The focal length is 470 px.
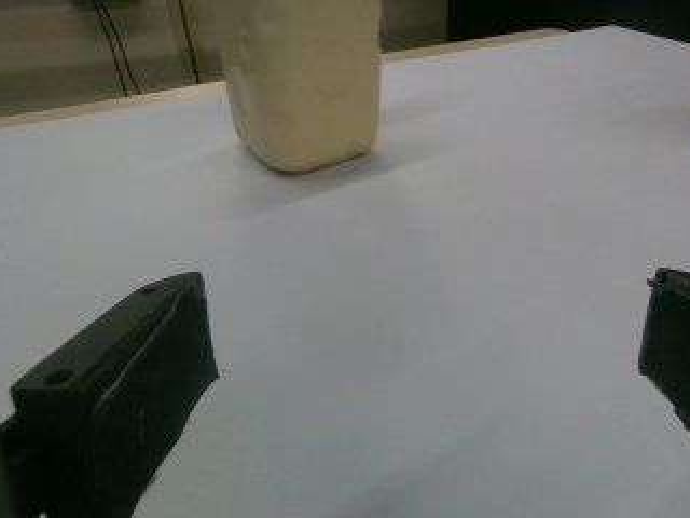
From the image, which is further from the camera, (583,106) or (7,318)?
(583,106)

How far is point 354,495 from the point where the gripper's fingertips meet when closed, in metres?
0.074

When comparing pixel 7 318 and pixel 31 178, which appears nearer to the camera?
pixel 7 318

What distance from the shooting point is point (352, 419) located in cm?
16.4

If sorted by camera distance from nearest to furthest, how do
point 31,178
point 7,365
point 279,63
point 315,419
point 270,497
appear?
point 270,497 < point 315,419 < point 7,365 < point 279,63 < point 31,178

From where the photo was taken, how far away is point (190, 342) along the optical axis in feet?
0.284

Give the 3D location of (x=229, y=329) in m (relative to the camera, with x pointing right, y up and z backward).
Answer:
(-0.048, -0.030, -0.201)

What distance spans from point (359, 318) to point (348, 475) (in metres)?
0.069

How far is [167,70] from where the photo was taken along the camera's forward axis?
1.408 metres

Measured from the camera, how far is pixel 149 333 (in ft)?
0.247

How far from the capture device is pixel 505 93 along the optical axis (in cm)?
41.8

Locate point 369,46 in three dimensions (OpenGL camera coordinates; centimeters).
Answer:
(1.5, 12.4, -27.3)

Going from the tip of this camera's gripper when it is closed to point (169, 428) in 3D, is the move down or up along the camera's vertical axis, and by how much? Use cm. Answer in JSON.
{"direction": "down", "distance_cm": 2.1}

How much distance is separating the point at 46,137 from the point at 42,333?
0.216 meters

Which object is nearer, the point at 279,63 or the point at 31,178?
the point at 279,63

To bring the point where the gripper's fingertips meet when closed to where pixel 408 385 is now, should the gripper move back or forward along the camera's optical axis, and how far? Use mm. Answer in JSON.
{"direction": "forward", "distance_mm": 62}

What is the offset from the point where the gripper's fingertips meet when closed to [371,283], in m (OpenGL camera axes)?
(-0.005, -0.004, -0.107)

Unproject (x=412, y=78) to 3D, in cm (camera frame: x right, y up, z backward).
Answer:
(6.7, 17.6, -45.3)

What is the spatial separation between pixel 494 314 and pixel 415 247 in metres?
0.058

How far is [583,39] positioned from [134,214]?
57.7 centimetres

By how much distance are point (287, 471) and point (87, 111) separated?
431 millimetres

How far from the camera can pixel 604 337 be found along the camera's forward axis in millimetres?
188

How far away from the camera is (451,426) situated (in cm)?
16.0

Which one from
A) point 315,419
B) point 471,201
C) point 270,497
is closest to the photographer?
point 270,497

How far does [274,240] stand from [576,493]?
175 mm

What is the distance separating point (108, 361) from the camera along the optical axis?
6.7 centimetres

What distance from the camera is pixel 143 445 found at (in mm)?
73
